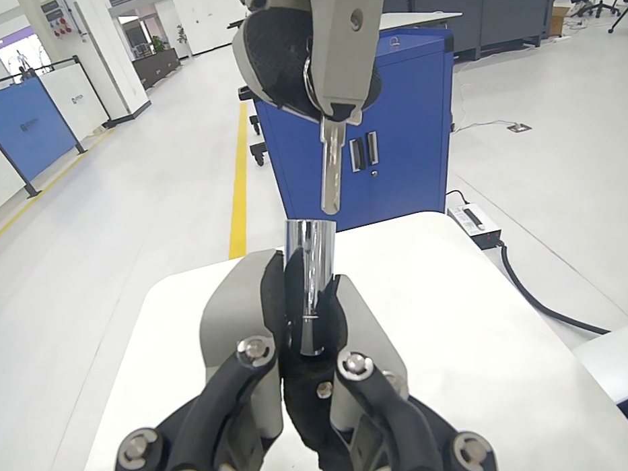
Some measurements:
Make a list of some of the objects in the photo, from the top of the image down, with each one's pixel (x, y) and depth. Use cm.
cardboard box: [560, 12]; 371.9 cm
dark gray cabinet: [150, 69]; 611.0 cm
white partition panel: [68, 87]; 453.6 cm
blue metal cabinet: [405, 134]; 107.8 cm
white power adapter box: [482, 230]; 137.6 cm

